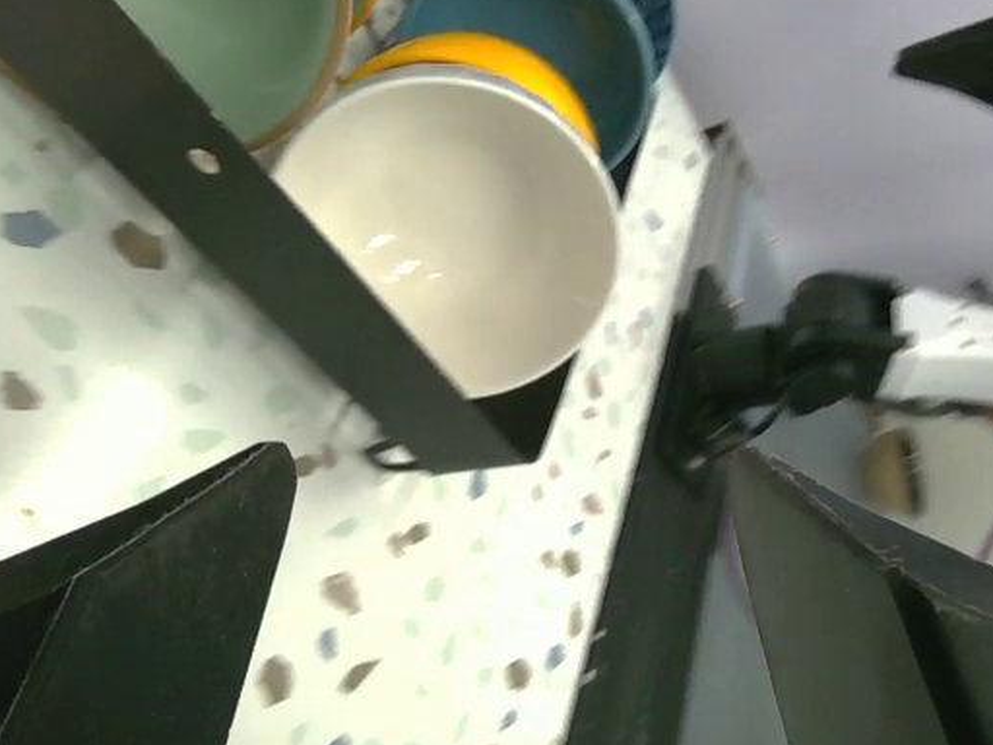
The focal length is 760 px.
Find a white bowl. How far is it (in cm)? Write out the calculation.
Position in the image: (450, 187)
Endpoints: (362, 83), (583, 336)
Span in the image = √((583 - 362)² + (336 - 83)²) = 336 px
True span ≈ 11.1 cm
Distance from the camera = focal length × true span / span in the image = 760 × 11.1 / 336 = 25.1 cm
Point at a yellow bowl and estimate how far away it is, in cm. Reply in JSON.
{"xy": [489, 55], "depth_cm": 25.8}
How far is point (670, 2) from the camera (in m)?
0.365
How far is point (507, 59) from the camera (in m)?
0.261
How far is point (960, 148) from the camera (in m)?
0.708
